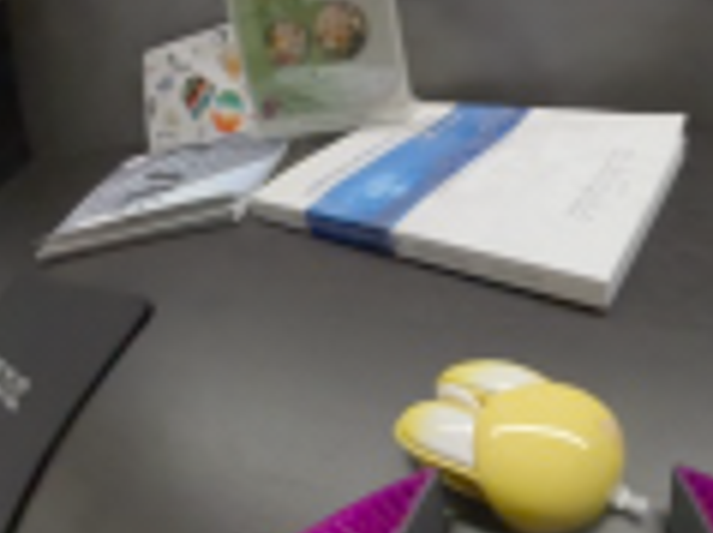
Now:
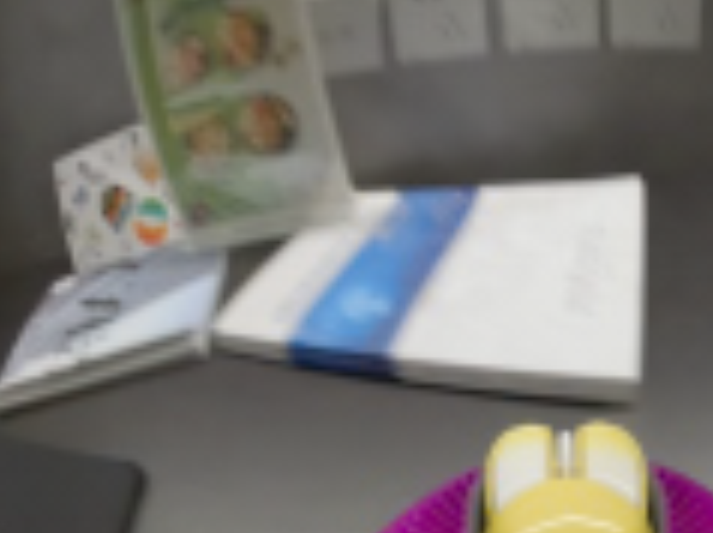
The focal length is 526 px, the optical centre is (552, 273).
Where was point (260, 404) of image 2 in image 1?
[271, 261]
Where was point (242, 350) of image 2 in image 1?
[272, 218]
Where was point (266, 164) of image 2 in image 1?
[336, 66]
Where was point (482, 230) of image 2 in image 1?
[518, 141]
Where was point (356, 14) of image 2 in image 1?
out of view
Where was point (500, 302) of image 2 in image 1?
[508, 199]
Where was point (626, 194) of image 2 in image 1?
[665, 128]
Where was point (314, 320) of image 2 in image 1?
[337, 194]
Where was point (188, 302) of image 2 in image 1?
[240, 177]
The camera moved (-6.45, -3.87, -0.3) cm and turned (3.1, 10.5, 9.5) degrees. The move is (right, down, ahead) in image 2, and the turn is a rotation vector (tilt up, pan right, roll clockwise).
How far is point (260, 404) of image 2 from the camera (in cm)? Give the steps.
In image 1: (271, 261)
Lens distortion: too large to triangulate
Depth ≈ 29.4 cm
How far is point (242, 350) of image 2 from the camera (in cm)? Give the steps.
In image 1: (272, 218)
Lens distortion: too large to triangulate
Depth ≈ 33.0 cm
